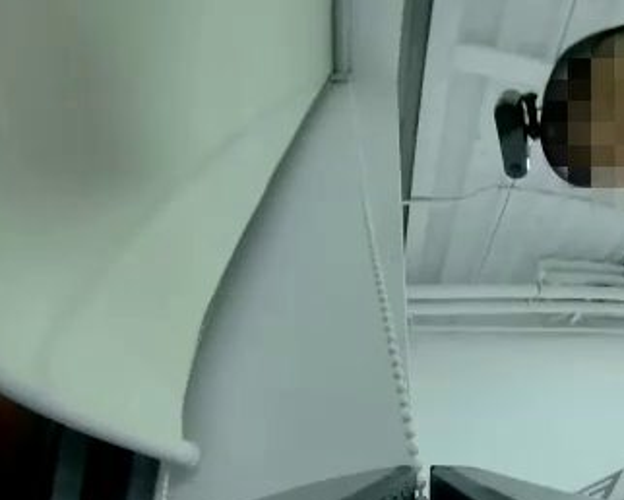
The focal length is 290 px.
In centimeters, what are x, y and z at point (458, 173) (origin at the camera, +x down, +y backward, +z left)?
(-44.5, -146.1, -74.7)

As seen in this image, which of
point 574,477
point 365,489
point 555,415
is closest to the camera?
point 365,489

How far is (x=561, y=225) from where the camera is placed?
1473 mm

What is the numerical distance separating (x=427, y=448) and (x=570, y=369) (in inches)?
49.81

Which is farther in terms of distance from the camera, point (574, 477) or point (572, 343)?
point (572, 343)

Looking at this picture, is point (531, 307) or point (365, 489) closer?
point (365, 489)

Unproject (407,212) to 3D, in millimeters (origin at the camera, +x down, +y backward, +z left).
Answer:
(-224, -1594, -514)

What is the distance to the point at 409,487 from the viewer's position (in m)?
0.072

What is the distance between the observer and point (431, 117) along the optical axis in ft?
3.978

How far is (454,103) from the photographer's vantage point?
1.224 m

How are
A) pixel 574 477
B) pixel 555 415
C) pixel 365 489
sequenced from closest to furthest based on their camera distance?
pixel 365 489 → pixel 574 477 → pixel 555 415

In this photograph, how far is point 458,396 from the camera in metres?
1.525

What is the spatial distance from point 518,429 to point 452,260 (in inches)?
48.88

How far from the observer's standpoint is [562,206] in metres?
1.398

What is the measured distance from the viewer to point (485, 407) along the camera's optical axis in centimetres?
141.9

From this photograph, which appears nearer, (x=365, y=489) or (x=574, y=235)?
(x=365, y=489)

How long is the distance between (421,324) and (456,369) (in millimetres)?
427

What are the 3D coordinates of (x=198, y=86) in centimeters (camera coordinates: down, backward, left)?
(-15.9, -29.2, 11.6)

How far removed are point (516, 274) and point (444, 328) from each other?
0.697 m

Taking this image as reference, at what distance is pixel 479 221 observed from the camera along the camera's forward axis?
163.0cm

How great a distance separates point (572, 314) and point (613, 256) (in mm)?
579

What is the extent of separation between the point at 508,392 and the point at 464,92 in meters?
1.792

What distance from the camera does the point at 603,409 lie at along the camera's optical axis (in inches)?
44.09
